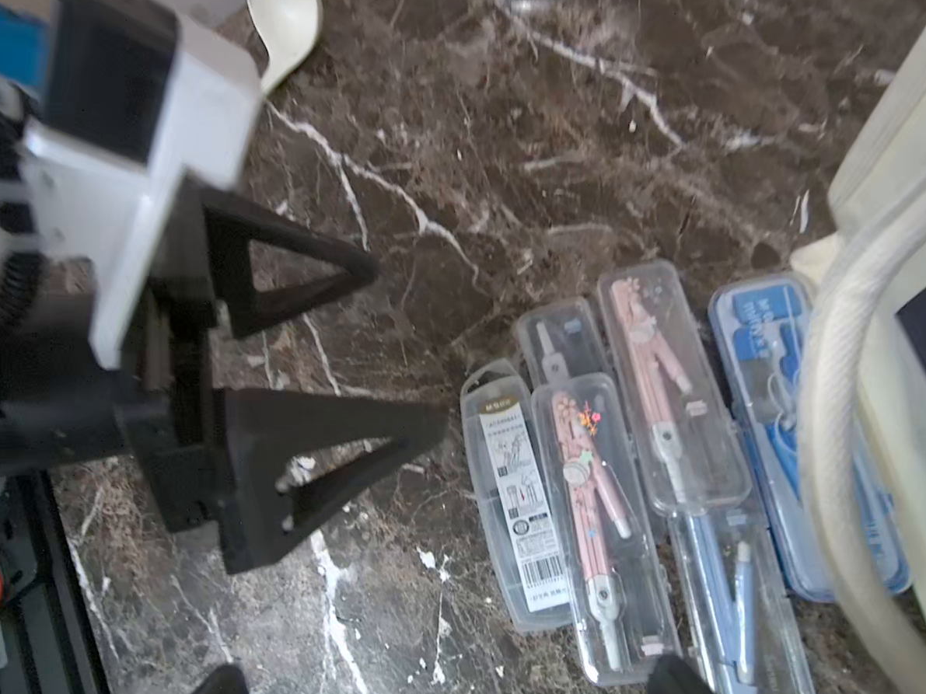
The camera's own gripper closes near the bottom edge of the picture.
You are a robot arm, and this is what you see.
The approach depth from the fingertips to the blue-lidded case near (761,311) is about 21.2 cm.
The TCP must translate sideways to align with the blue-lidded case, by 17.1 cm to the right.
